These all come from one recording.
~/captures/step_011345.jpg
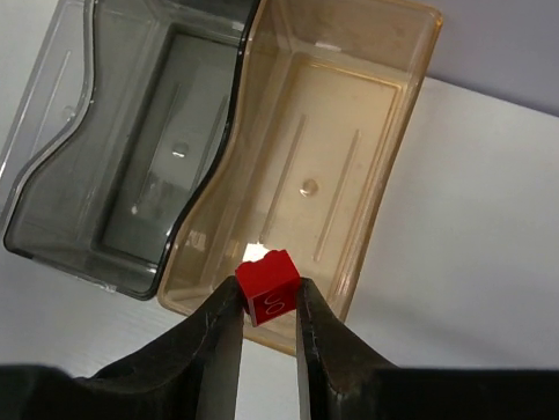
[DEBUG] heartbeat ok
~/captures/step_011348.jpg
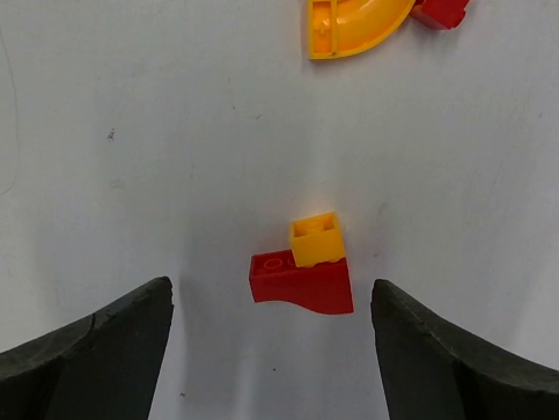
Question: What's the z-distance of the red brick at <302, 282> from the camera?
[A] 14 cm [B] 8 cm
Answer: [A] 14 cm

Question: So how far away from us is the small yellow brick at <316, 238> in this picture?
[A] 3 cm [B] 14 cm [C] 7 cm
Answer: [B] 14 cm

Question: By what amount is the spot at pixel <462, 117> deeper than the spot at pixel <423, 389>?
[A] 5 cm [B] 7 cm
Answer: [A] 5 cm

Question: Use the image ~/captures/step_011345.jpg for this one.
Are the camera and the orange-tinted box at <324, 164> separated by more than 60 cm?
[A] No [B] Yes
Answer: [A] No

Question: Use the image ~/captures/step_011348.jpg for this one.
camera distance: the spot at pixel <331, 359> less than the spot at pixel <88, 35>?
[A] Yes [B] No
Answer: [B] No

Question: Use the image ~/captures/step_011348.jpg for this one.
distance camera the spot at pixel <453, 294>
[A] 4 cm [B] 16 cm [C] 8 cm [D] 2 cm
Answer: [B] 16 cm

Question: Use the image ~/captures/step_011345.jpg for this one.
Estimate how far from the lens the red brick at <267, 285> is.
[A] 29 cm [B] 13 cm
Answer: [B] 13 cm

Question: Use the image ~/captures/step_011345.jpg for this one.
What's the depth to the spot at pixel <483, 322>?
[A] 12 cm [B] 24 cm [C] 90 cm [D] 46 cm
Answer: [B] 24 cm

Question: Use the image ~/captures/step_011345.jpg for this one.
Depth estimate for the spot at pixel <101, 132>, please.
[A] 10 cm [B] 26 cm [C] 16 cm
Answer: [B] 26 cm

